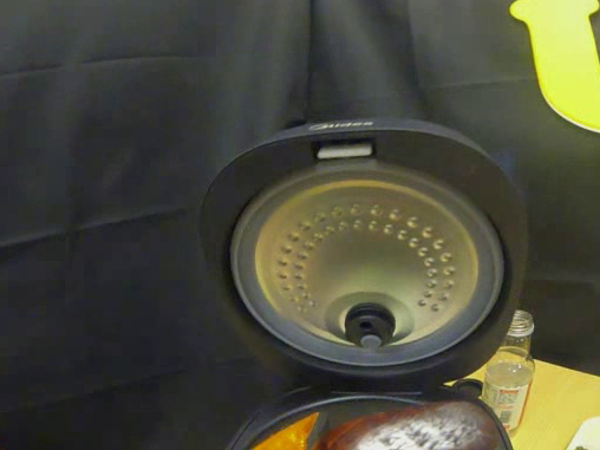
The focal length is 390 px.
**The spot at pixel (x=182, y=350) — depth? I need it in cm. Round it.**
78 centimetres

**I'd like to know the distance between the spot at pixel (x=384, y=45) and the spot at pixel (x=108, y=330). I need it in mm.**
934 millimetres

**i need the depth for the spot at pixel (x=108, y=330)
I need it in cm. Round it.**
68 centimetres

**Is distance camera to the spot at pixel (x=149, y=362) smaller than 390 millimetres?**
no

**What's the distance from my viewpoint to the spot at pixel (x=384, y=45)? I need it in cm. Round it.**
79 centimetres

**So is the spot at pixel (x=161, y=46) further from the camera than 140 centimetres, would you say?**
no

